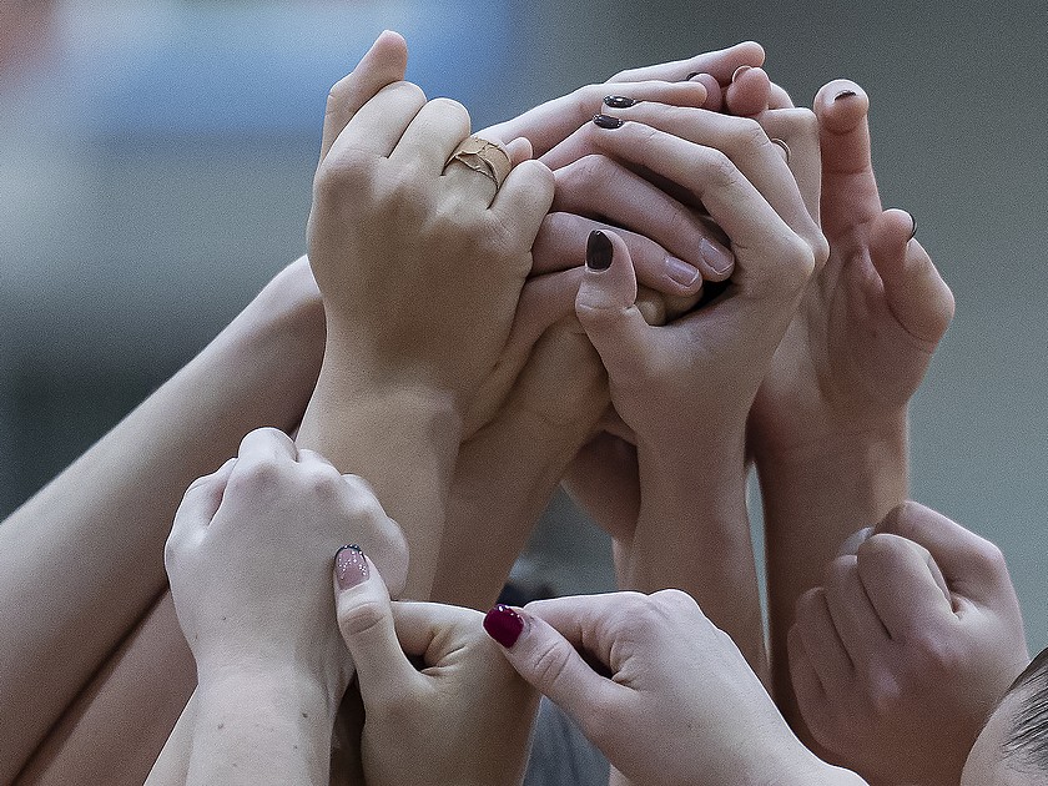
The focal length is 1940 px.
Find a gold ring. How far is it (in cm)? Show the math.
Pixel: (483, 159)
Edges: (459, 145), (508, 172)
Size in the image = √((508 − 459)² + (172 − 145)²) = 56 px
Actual size ≈ 1.9 cm
Depth = focal length × actual size / size in the image = 1940 × 1.9 / 56 = 65.8 cm
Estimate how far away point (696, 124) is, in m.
0.661
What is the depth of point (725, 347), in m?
0.664
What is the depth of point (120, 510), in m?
0.680
